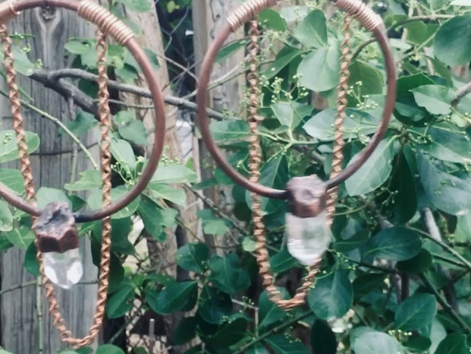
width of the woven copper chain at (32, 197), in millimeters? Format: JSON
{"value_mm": 27}
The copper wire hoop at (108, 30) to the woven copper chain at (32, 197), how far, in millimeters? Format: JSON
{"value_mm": 66}
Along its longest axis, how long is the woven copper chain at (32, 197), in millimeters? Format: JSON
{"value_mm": 110}
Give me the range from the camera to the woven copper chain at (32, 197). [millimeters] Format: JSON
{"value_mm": 398}
